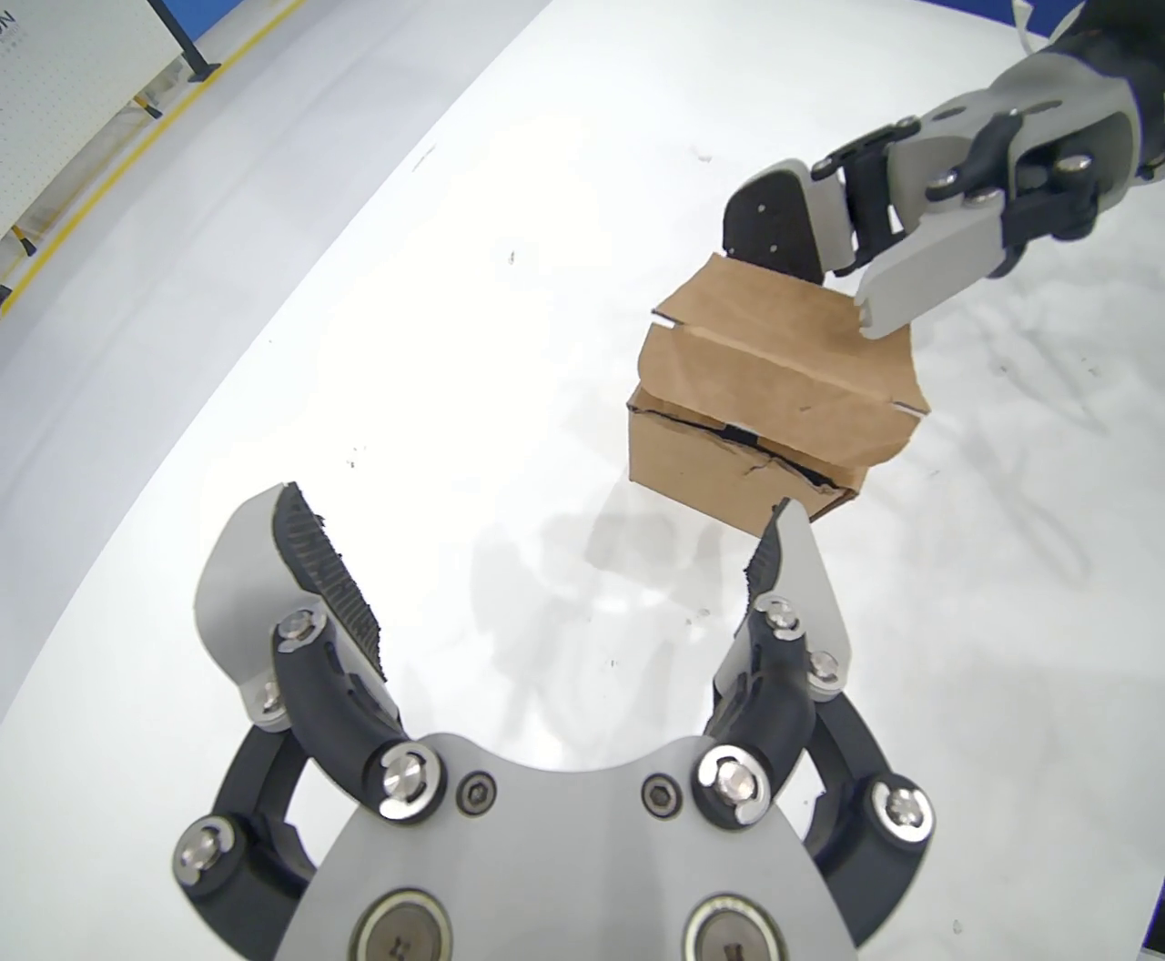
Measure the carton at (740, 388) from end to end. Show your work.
Real size ≈ 8.3 cm
Opposite edges: (644, 345), (890, 457)
Size in pixels = sqrt((890 - 644)^2 + (457 - 345)^2) = 270 px
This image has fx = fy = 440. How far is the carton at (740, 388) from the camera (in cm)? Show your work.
Depth = focal length * real size / size in pixels = 440 * 8.3 / 270 = 13.5 cm
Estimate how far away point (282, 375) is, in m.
0.30
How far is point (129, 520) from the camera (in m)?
0.28
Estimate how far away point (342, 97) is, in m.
1.57
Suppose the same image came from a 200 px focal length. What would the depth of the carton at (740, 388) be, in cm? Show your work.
Depth = focal length * real size / size in pixels = 200 * 8.3 / 270 = 6.1 cm
